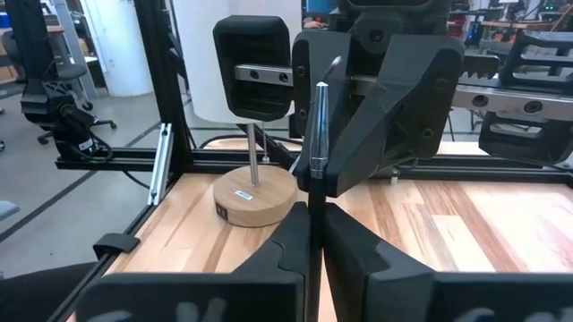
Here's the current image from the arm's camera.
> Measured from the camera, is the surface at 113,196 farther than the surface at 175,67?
Yep.
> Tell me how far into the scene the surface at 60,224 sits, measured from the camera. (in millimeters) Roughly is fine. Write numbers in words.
One thousand seven hundred eighty-five millimetres.
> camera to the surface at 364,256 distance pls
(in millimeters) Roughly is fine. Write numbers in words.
Sixty-six millimetres.
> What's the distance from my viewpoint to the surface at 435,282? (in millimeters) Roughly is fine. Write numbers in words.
Thirty-six millimetres.
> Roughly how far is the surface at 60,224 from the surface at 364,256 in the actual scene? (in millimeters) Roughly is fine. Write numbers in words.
Two thousand two hundred sixty-three millimetres.
